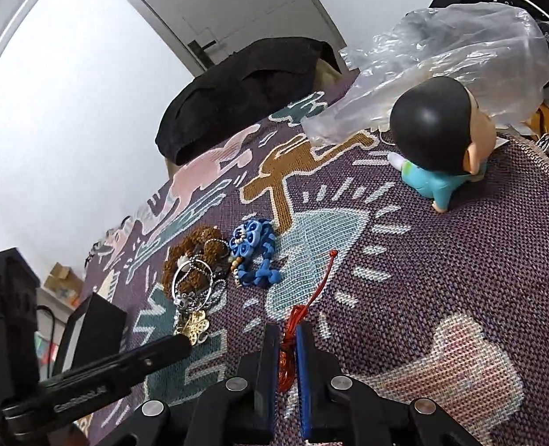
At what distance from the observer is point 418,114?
127 mm

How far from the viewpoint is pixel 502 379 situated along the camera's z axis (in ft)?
0.25

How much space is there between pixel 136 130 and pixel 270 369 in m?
1.84

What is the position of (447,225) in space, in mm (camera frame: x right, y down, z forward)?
(113, -2, 153)

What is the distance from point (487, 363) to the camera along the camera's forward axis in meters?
0.09

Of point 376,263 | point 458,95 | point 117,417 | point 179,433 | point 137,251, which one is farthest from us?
point 137,251

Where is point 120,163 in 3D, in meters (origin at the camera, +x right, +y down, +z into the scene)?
(-1.058, -0.448, 1.640)

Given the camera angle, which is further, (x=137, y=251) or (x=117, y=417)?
(x=137, y=251)

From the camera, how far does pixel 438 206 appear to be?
0.16 m

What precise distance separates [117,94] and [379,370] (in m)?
1.88

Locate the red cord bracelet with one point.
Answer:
(292,316)

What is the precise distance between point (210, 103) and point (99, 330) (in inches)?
22.18

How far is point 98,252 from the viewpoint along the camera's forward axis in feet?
1.92

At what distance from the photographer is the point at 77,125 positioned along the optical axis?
140.5 cm

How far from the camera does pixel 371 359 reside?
0.12 meters

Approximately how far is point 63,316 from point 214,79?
2.86 metres

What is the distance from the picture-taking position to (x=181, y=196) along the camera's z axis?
48.6 cm

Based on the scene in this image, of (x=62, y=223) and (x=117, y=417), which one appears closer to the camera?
(x=117, y=417)
